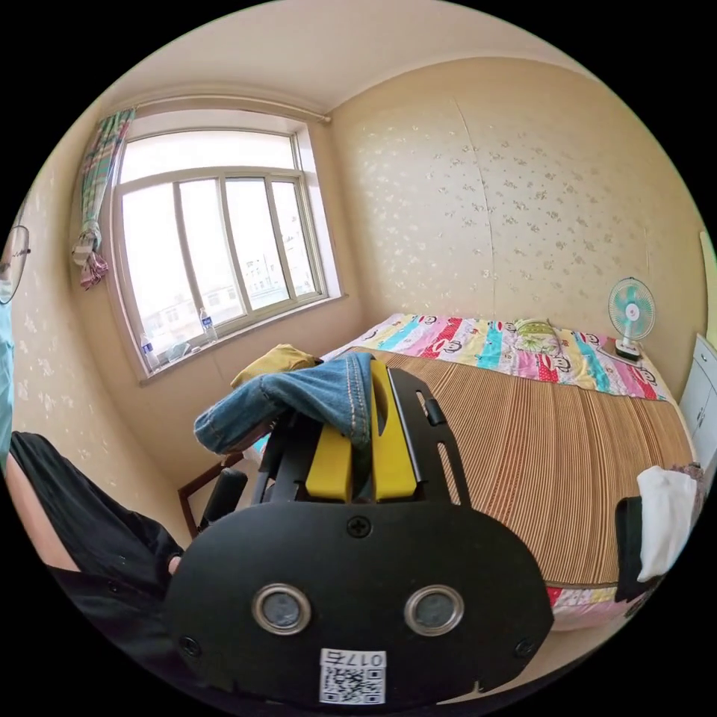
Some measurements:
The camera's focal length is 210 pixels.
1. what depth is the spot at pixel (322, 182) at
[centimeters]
approximately 170.9 centimeters
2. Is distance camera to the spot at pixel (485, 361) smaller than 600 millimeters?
no
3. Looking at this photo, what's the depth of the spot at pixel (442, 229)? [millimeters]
approximately 1503 millimeters
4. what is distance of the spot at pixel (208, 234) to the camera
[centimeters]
approximately 129.0 centimeters
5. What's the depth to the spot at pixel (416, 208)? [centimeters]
approximately 154.7 centimeters
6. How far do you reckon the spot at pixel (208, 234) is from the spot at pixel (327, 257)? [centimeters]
approximately 122.2 centimeters
